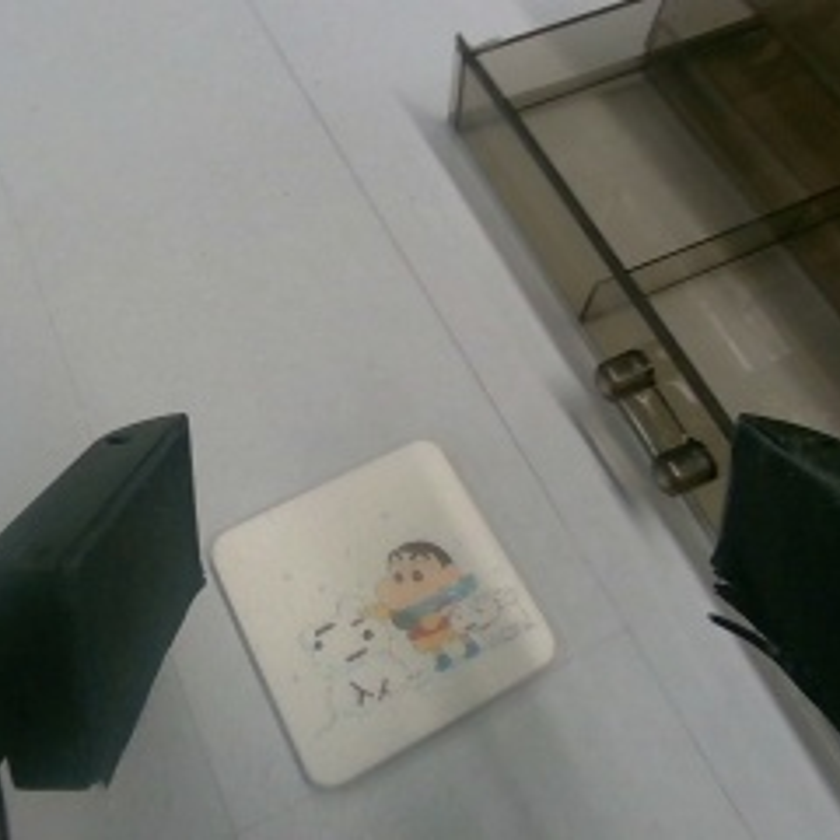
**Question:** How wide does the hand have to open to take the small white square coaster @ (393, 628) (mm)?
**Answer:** 57 mm

